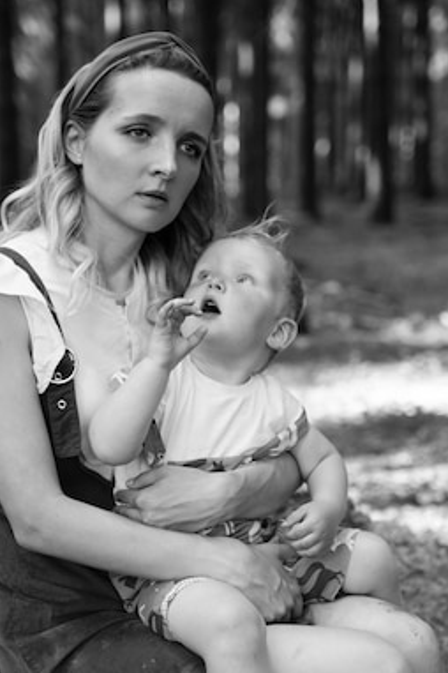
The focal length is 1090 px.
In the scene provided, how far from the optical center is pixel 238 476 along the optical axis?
2.51 m

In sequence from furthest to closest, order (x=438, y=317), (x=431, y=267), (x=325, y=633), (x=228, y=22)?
1. (x=228, y=22)
2. (x=431, y=267)
3. (x=438, y=317)
4. (x=325, y=633)

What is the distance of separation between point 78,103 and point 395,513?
3542 millimetres

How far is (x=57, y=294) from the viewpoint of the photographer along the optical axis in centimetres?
251

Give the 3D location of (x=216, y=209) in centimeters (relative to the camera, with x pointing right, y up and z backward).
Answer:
(-2, 33, -286)

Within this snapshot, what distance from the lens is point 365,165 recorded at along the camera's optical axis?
2623 cm

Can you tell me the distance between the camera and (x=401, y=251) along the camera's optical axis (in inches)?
600

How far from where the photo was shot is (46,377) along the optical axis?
239 cm

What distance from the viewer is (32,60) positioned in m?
30.9

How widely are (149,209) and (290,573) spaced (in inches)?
36.5

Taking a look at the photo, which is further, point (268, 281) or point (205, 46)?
point (205, 46)

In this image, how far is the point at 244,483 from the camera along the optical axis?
251 cm

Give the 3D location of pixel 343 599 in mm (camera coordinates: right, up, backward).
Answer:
(290, -639, -2624)

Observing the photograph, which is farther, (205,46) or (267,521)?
(205,46)

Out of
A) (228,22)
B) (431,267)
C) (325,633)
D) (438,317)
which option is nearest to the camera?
(325,633)

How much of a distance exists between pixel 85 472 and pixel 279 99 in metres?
39.9

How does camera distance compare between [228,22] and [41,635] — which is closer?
[41,635]

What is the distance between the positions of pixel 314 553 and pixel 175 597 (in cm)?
40

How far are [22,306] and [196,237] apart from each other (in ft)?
2.03

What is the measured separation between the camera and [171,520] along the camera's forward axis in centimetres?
248

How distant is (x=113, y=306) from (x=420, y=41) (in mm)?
19235

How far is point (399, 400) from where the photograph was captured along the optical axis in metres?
7.91

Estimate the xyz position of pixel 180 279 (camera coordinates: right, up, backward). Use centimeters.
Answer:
(-11, 14, -279)
